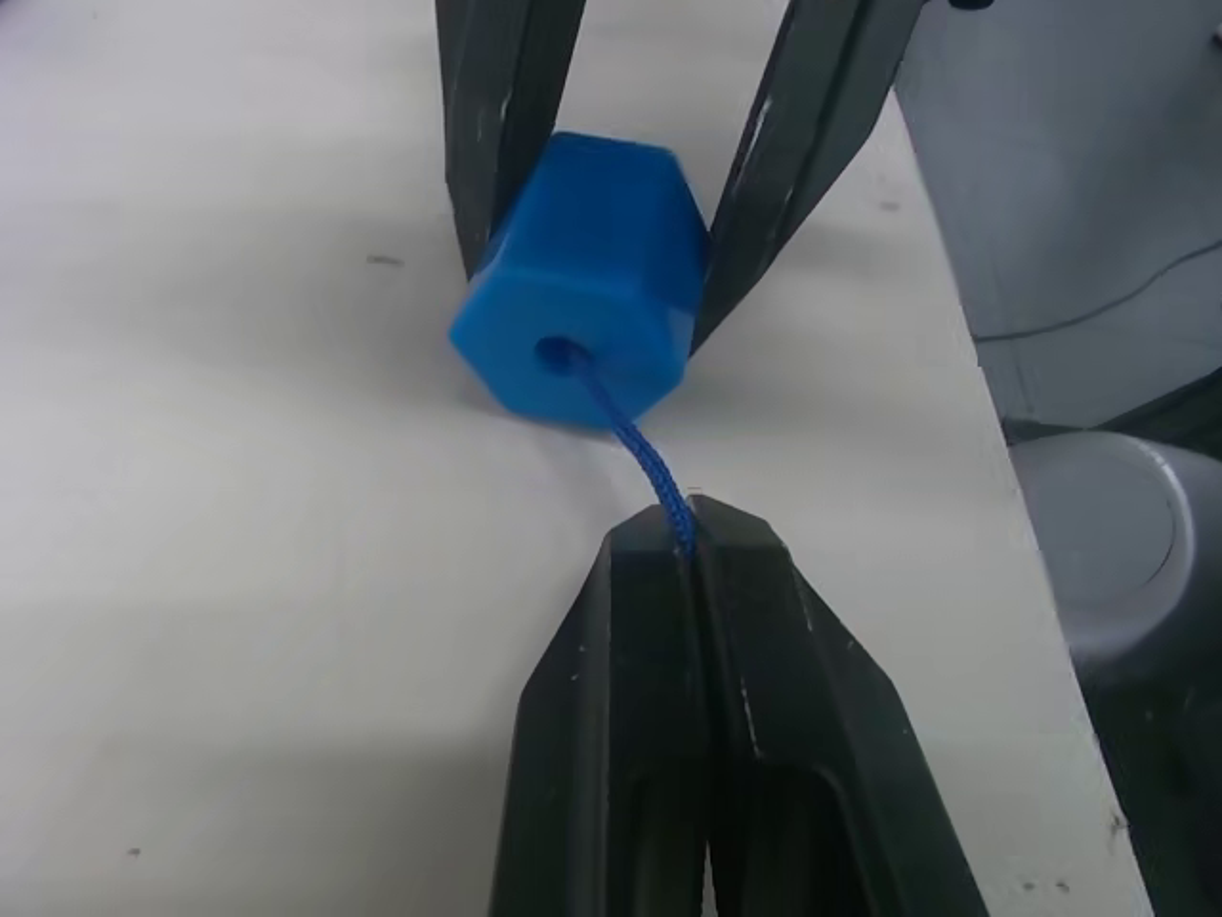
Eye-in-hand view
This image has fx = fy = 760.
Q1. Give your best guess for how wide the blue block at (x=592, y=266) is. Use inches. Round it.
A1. 1 inch

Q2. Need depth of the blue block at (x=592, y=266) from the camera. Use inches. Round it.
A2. 4 inches

